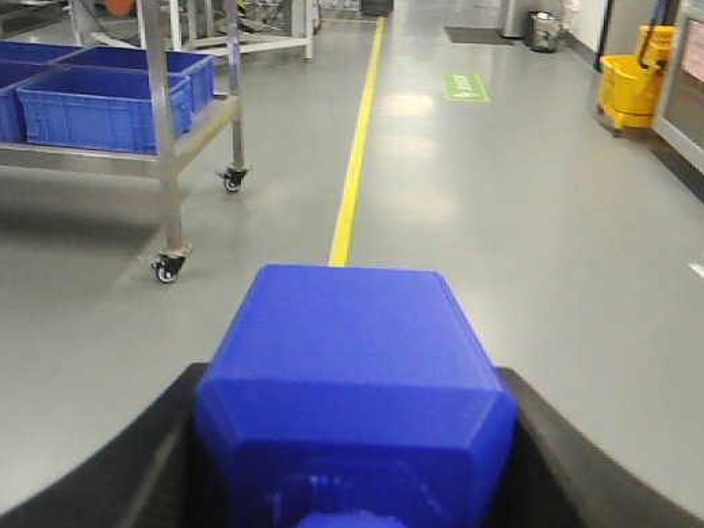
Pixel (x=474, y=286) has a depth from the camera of 2.1 meters.
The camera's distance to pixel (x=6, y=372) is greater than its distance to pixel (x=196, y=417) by 1.6 meters.
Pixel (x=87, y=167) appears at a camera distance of 1.9 meters.
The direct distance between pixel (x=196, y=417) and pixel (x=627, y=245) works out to 2.6 meters.
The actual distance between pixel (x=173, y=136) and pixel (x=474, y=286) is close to 1.0 meters.
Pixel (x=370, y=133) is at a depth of 3.4 meters.
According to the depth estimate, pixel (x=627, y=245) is 2.4 meters from the camera.
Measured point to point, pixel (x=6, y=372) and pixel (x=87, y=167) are 0.6 meters apart.
